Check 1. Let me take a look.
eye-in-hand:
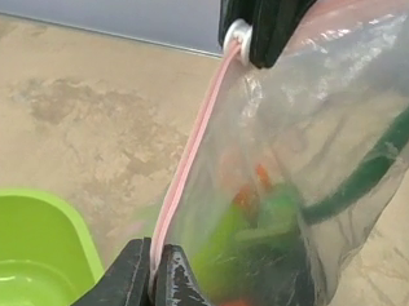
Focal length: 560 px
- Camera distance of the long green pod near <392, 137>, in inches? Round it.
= 10
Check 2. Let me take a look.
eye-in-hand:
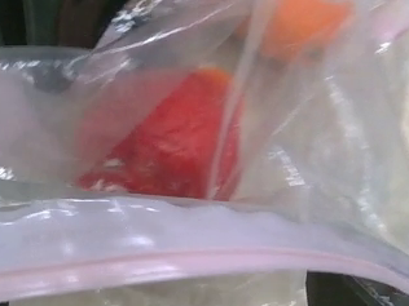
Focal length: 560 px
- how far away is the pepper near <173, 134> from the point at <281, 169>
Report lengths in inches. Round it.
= 2
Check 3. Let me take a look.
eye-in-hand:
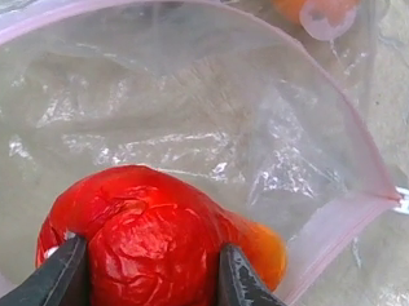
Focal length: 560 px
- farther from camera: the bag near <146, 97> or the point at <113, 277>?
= bag near <146, 97>
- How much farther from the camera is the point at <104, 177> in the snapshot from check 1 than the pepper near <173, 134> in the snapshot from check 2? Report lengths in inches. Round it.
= 13
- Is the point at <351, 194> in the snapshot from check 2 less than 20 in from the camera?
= yes
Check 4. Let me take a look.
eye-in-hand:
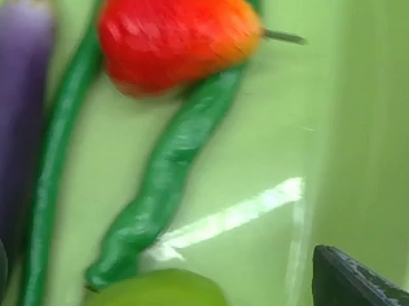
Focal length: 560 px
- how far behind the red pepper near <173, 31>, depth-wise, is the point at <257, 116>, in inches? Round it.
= 2
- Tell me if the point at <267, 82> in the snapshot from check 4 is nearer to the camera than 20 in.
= yes
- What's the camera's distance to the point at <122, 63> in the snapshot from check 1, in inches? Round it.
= 27
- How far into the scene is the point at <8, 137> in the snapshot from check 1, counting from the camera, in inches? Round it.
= 22
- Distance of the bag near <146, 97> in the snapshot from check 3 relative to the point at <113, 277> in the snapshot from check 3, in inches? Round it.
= 7
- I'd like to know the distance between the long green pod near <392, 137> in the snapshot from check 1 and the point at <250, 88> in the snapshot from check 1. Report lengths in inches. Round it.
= 3
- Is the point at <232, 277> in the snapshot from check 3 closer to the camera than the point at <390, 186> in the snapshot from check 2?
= yes
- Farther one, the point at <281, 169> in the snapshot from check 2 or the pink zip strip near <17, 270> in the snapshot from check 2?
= point at <281, 169> in the snapshot from check 2
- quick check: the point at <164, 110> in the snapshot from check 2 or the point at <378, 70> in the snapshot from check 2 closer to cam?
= point at <164, 110> in the snapshot from check 2
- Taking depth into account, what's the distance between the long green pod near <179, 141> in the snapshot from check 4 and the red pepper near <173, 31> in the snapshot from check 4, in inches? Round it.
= 2
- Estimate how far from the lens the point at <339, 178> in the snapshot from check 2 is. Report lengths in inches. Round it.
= 9
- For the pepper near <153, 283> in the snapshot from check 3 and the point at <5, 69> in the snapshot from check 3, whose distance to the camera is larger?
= point at <5, 69> in the snapshot from check 3
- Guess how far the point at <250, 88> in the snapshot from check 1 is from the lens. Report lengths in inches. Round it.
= 8
